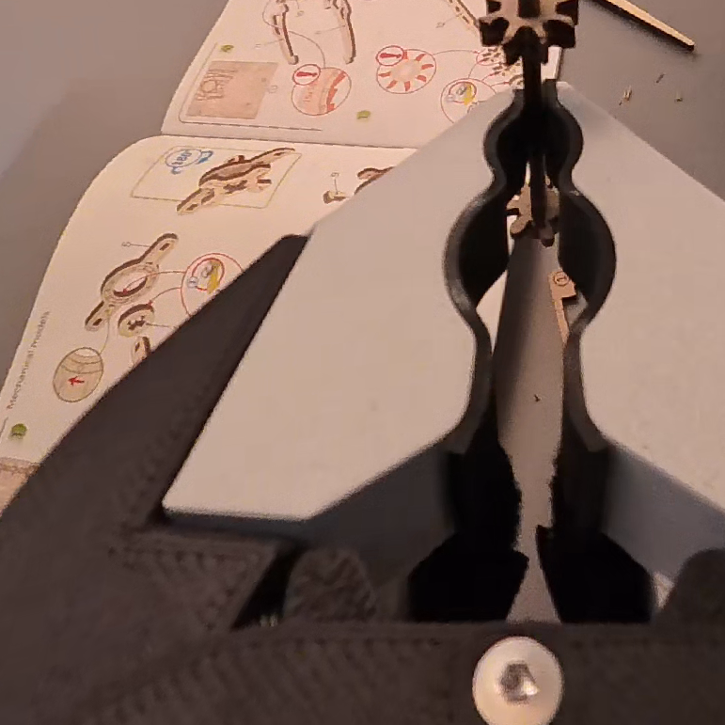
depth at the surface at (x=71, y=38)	32 cm
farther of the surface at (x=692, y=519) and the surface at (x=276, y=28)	the surface at (x=276, y=28)
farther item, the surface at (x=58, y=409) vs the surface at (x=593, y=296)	the surface at (x=58, y=409)
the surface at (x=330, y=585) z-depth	7 cm
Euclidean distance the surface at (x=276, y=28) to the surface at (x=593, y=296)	23 cm
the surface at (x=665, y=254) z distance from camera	9 cm
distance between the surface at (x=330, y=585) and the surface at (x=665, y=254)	5 cm
